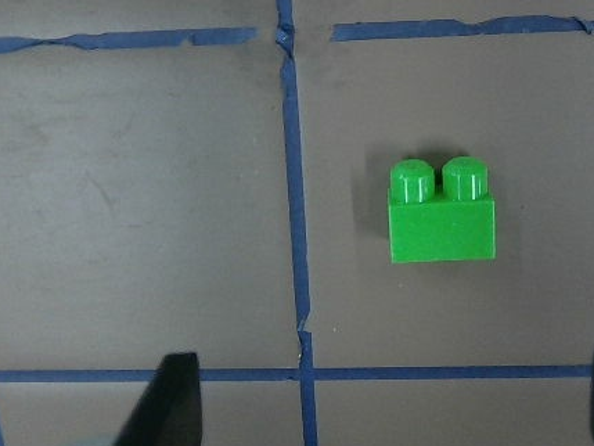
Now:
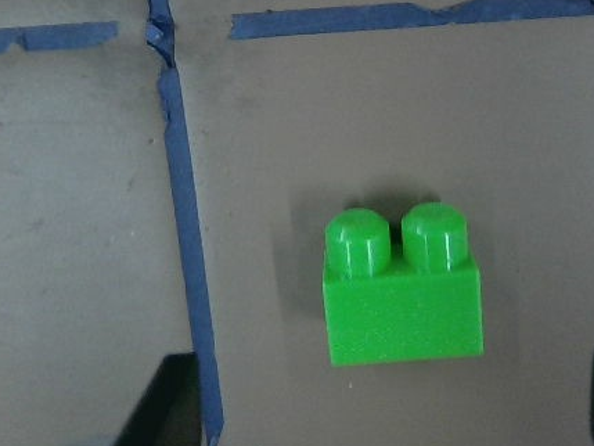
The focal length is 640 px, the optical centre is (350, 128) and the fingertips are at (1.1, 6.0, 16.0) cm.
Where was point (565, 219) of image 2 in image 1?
[556, 170]
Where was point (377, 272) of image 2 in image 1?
[425, 199]
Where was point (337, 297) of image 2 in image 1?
[397, 215]
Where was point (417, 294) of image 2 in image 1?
[452, 214]
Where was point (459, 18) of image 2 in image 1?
[487, 30]
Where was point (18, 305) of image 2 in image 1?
[173, 219]
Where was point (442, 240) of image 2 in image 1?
[470, 179]
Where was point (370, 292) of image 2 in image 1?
[420, 213]
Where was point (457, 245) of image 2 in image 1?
[480, 183]
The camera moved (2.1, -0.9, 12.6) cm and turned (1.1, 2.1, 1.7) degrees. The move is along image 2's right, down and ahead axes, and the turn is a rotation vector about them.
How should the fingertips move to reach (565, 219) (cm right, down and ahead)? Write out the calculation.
Match in image 1: (556, 170)
Lens distortion: small
With the camera's turn undone = (556, 170) rotated by (-1.1, -2.1, -1.7) degrees = (532, 176)
Parallax in y = 176 - 219 = -43 px
Pixels from centre = 176 - 128 = 48 px
Depth = (focal length * move down - pixels from centre * move ahead) / parallax = (640 * (-0.9) - 48 * 12.6) / (-43) = (-576 - 604.8) / (-43) = -1180.8 / (-43) = 27.5 cm
Right of the camera = (x - centre x) * depth / focal length = (565 - 350) * 27.5 / 640 = 9.2 cm
Down from the camera = (y - centre y) * depth / focal length = (219 - 128) * 27.5 / 640 = 3.9 cm
From the fingertips = (right, down, depth) - fingertips = (9.2, 3.9, 27.5) - (1.1, 6.0, 16.0) = (8.1, -2.1, 11.5) cm
Would the fingertips close on that exact spot? no
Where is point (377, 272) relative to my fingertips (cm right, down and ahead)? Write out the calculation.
Match in image 1: (425, 199)
Lens distortion: small
With the camera's turn undone = (425, 199) rotated by (-1.1, -2.1, -1.7) degrees = (404, 209)
Parallax in y = 209 - 272 = -63 px
Pixels from centre = 209 - 128 = 81 px
Depth = (focal length * move down - pixels from centre * move ahead) / parallax = (640 * (-0.9) - 81 * 12.6) / (-63) = (-576 - 1020.6) / (-63) = -1596.6 / (-63) = 25.3 cm
Right of the camera = (x - centre x) * depth / focal length = (377 - 350) * 25.3 / 640 = 1.1 cm
Down from the camera = (y - centre y) * depth / focal length = (272 - 128) * 25.3 / 640 = 5.7 cm
From the fingertips = (right, down, depth) - fingertips = (1.1, 5.7, 25.3) - (1.1, 6.0, 16.0) = (0.0, -0.3, 9.3) cm
Would the fingertips close on that exact spot? no
